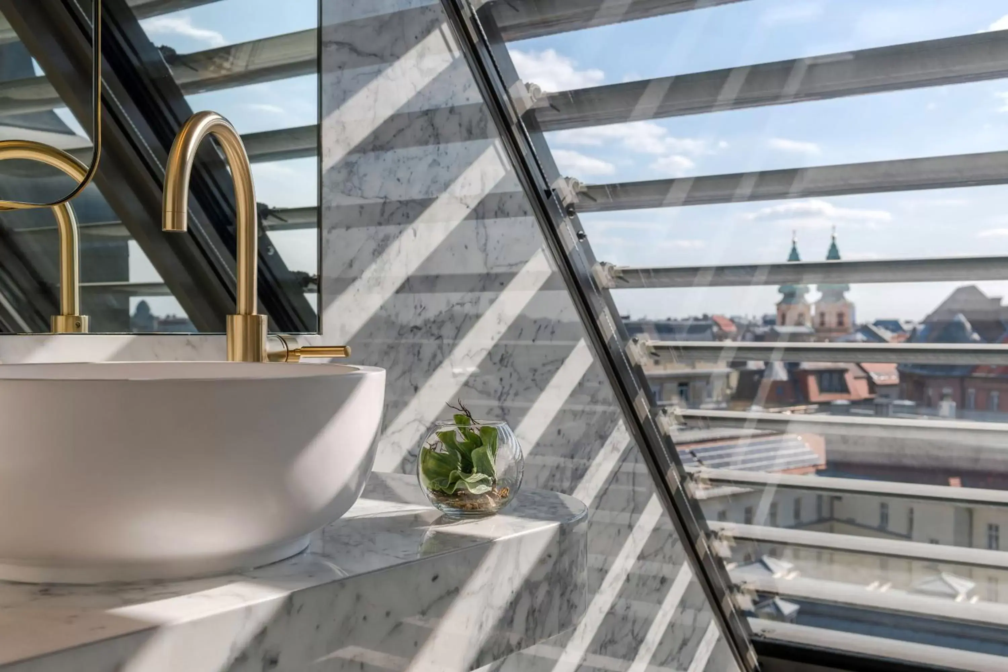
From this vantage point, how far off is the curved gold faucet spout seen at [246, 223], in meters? 1.35 meters
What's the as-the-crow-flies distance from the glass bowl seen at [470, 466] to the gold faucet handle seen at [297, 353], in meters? 0.21 meters
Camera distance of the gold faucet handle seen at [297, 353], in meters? 1.41 meters
